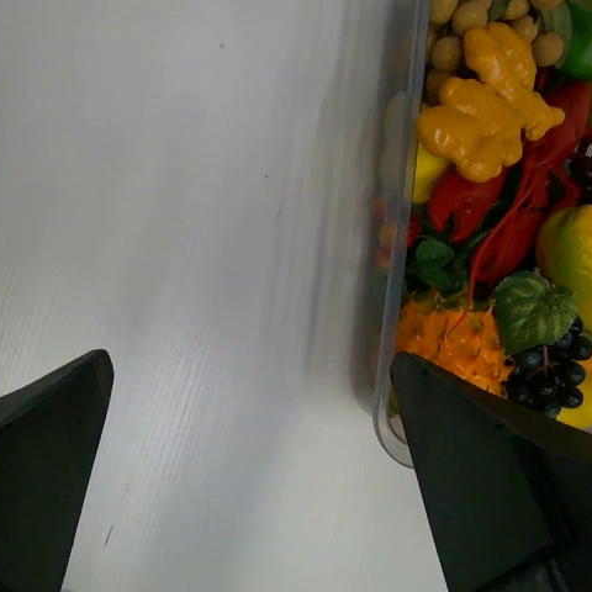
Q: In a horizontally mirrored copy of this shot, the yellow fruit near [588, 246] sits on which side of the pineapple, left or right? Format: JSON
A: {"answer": "left"}
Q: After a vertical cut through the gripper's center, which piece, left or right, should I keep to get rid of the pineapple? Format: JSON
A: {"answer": "left"}
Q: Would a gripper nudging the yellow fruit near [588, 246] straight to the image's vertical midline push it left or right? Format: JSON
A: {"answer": "left"}
